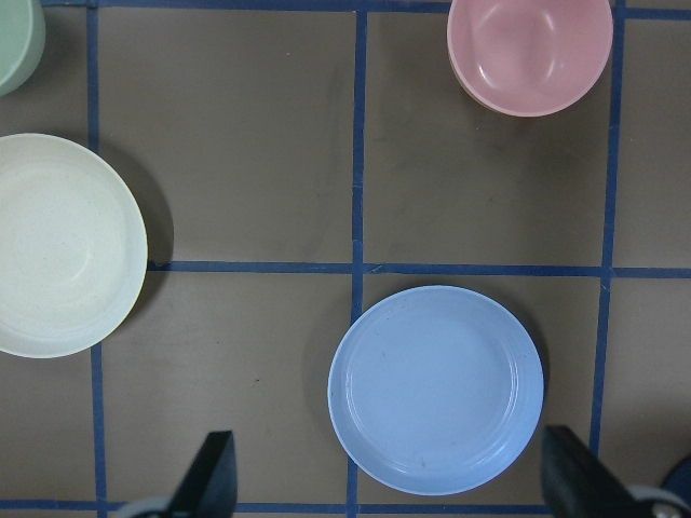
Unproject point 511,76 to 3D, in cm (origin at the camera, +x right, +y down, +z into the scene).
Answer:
(14.7, -16.6, 46.0)

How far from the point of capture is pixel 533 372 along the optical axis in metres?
0.473

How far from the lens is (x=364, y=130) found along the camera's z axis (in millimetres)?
468

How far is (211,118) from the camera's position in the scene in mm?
464

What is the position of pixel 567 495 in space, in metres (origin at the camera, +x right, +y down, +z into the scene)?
(0.056, 0.062, 0.129)

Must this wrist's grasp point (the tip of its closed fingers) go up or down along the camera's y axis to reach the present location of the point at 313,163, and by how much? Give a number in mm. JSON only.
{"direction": "up", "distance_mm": 147}

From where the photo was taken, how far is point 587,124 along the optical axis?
47.1 centimetres

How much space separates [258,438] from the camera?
1.611 feet

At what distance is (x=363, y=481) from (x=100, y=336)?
0.287 m

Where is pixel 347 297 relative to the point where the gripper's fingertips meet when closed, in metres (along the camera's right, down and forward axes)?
(-0.016, -0.020, 0.322)

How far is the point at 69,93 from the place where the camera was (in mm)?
459

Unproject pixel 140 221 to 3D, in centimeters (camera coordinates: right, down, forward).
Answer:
(-18.8, -3.0, 44.5)

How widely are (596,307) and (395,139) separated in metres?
0.254

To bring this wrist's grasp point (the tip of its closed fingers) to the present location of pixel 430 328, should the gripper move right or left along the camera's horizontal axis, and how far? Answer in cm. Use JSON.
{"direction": "right", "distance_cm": 6.4}

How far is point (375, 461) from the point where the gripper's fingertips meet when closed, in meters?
0.354

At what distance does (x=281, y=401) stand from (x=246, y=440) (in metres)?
0.052

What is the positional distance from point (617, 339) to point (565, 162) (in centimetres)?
18.1

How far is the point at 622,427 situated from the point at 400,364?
0.767 feet

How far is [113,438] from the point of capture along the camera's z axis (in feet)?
1.601

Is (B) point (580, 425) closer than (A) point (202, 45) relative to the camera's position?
No

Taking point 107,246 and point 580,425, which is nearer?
point 107,246

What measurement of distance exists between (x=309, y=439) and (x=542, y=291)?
0.270 m

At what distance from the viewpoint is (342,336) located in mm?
485

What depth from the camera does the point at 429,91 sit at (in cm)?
46.6
